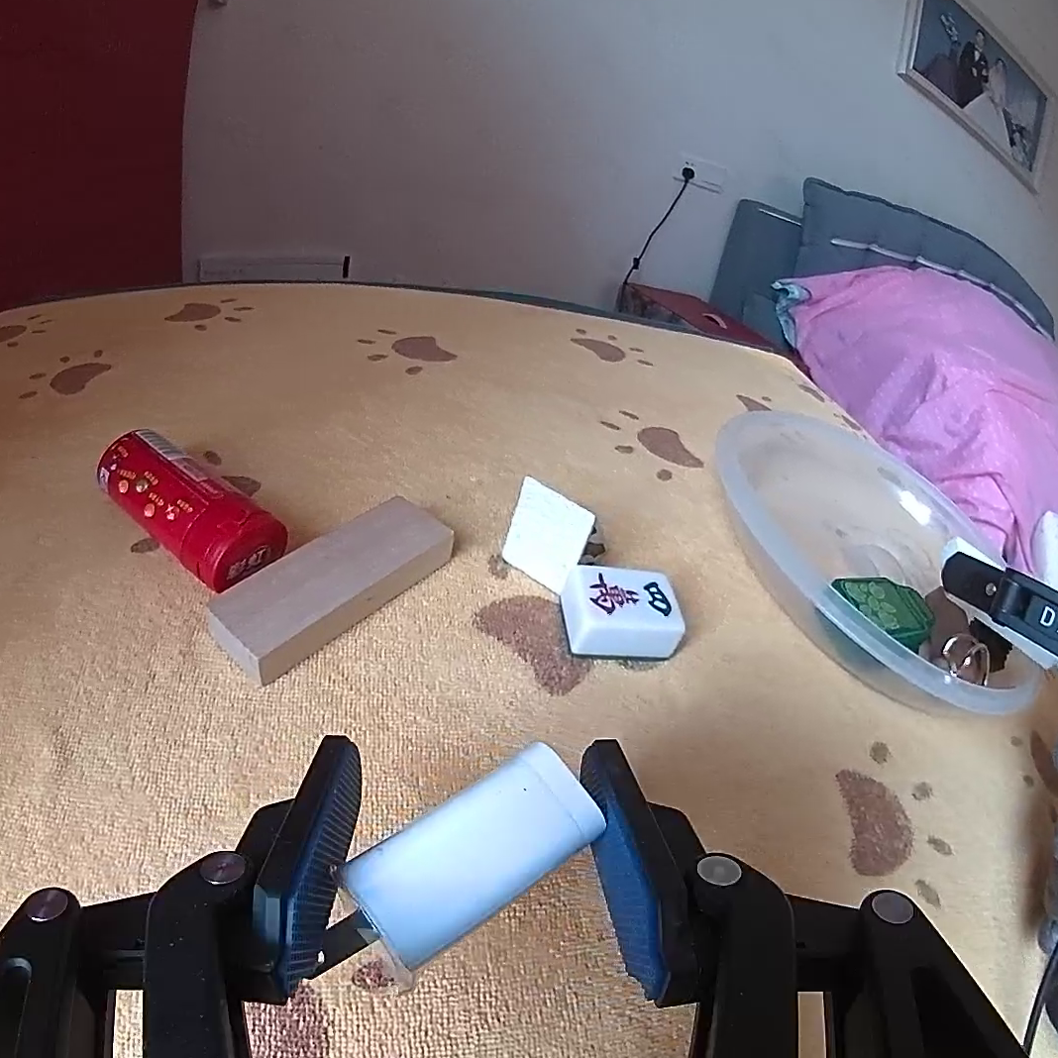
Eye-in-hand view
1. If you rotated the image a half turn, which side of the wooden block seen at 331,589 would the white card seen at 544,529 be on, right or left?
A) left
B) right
A
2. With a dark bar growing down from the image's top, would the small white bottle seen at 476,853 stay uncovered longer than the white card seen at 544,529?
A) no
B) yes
B
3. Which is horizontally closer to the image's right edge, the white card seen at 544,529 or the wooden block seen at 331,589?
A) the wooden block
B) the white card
B
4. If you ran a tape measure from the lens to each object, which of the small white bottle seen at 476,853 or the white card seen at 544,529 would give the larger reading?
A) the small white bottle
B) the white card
B
